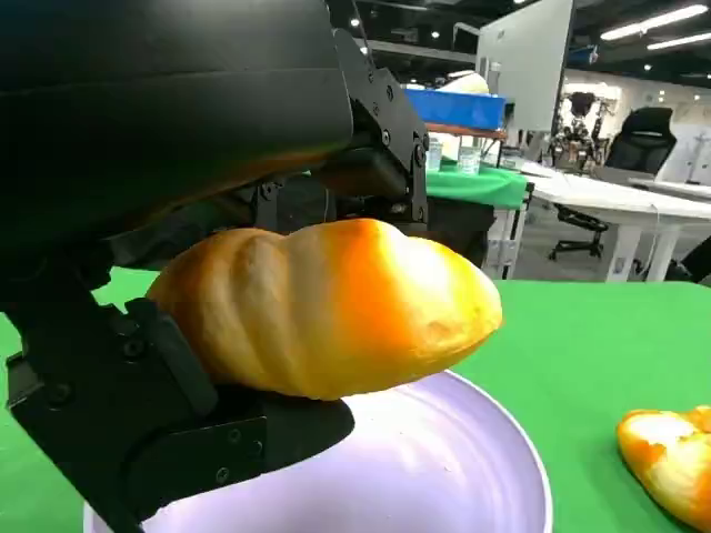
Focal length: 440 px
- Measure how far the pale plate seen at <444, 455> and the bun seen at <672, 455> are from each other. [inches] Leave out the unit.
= 4.3
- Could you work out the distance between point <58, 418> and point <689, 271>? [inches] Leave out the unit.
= 133.6
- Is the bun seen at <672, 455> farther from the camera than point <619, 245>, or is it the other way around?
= point <619, 245>
